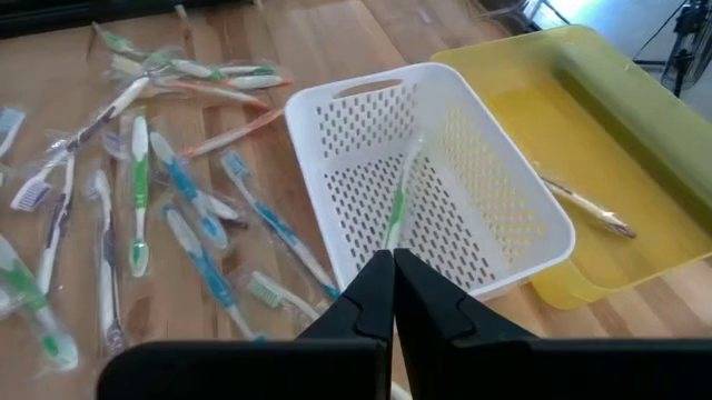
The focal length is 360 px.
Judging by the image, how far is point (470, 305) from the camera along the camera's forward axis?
6.9 cm

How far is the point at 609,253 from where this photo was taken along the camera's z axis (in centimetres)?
30.0

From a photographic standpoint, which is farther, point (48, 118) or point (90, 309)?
point (48, 118)

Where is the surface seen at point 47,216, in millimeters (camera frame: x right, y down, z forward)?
(-280, 14, 316)

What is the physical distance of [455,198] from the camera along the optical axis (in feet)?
1.076

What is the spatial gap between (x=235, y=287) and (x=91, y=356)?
0.105m

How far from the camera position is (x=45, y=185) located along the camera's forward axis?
13.05 inches

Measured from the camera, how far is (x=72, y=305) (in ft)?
0.898

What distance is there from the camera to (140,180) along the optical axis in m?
0.330

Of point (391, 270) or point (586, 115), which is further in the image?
point (586, 115)

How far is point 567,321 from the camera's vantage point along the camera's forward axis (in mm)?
269

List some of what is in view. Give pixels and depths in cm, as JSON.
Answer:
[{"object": "translucent yellow tray", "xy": [623, 133], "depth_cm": 36.7}]

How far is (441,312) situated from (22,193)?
16.17 inches

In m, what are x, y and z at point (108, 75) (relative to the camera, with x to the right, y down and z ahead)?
(-0.307, -0.150, 0.429)

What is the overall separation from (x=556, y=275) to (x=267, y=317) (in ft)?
0.685

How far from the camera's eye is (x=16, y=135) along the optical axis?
1.218 ft

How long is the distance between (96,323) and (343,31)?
1.373ft
